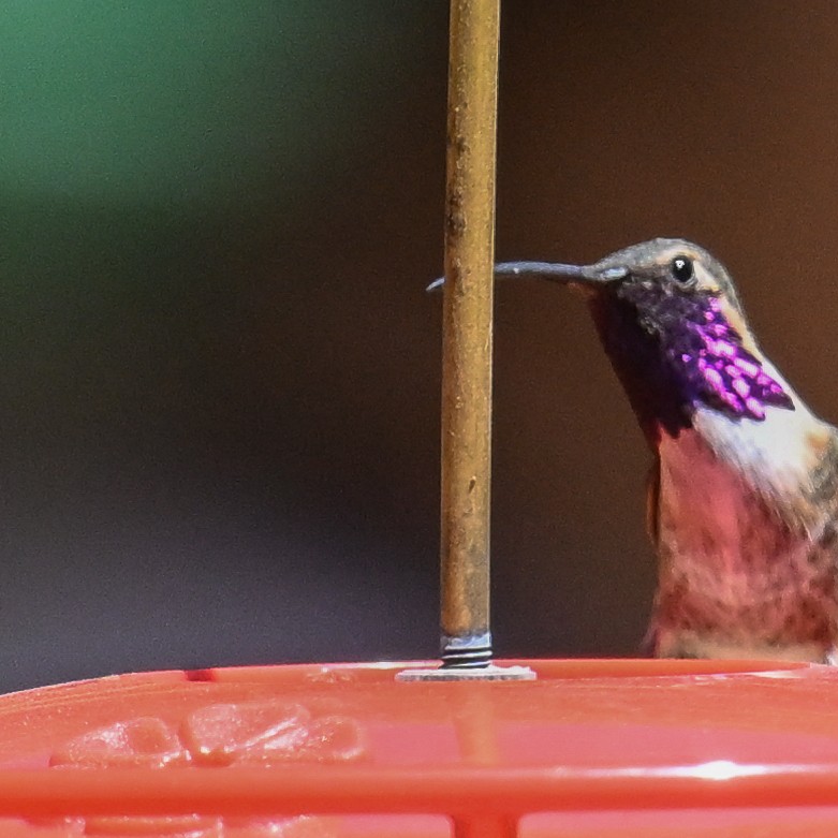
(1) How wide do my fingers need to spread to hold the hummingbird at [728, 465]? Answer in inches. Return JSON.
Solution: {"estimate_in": 0.8}
